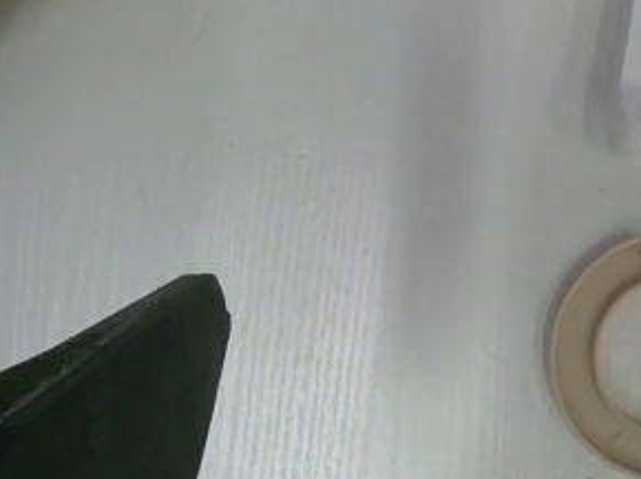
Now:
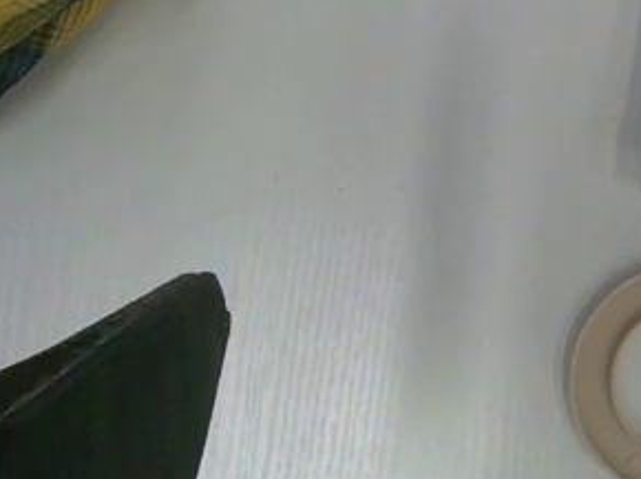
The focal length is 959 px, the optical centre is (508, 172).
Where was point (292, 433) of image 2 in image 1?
[257, 418]
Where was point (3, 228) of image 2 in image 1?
out of view
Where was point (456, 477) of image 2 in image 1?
[431, 460]
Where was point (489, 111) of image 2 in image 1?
[459, 69]
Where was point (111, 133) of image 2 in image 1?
[50, 102]
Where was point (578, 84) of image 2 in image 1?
[554, 38]
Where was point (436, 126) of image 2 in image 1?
[402, 87]
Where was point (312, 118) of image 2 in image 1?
[267, 80]
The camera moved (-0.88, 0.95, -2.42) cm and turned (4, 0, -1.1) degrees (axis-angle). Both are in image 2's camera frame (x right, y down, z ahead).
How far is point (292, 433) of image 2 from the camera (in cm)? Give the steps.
In image 1: (257, 418)
Lens distortion: small
Without the rotation = (257, 418) rotated by (-4, 0, 1.1) degrees = (246, 486)
Parallax in y = 486 - 433 = 53 px
Pixels from centre = 486 - 172 = 314 px
Depth = (focal length · move down - pixels from centre · move ahead) / parallax = (959 · 0.95 - 314 · (-2.42)) / 53 = (911.05 - (-759.88)) / 53 = 1670.93 / 53 = 31.5 cm
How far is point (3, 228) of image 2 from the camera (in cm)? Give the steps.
In image 1: out of view, so can't triangulate
Depth by eye ≈ 32.3 cm
